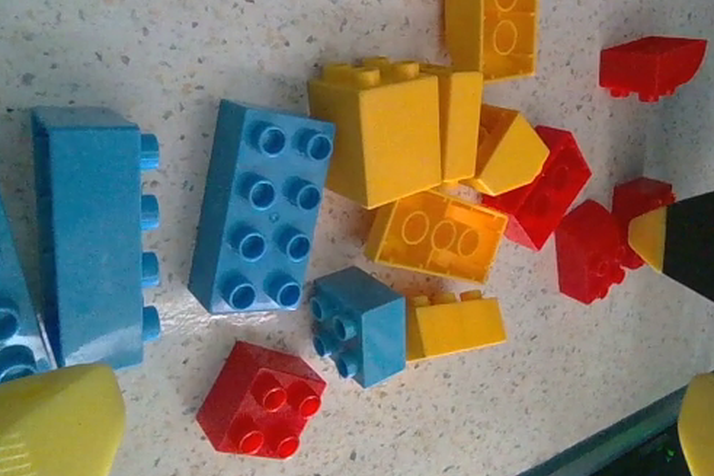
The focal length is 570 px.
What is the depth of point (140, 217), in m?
0.138
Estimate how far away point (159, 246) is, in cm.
17.5
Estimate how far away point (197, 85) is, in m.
0.170
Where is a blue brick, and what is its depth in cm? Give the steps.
Position in the image: (269, 156)
Edge pixels: (237, 312), (279, 112)
Size in pixels = √((279 − 237)² + (312 − 112)²) = 204 px
Real size ≈ 6.2 cm
Depth = focal length × real size ÷ size in pixels = 570 × 6.2 ÷ 204 = 17.3 cm
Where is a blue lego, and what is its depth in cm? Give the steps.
Position in the image: (357, 312)
Edge pixels: (358, 268), (358, 382)
Size in pixels = 382 − 268 = 114 px
Real size ≈ 4.2 cm
Depth = focal length × real size ÷ size in pixels = 570 × 4.2 ÷ 114 = 21.0 cm
